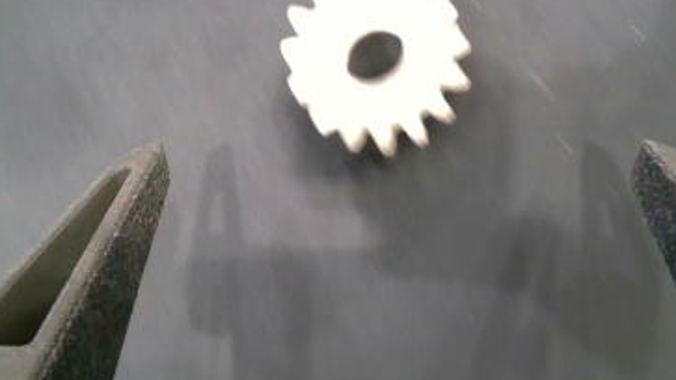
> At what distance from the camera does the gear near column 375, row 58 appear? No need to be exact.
14 centimeters
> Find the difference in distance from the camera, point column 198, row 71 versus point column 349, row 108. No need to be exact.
3 centimeters
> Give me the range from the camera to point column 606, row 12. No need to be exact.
15 centimeters
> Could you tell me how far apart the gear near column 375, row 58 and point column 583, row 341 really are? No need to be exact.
10 centimeters
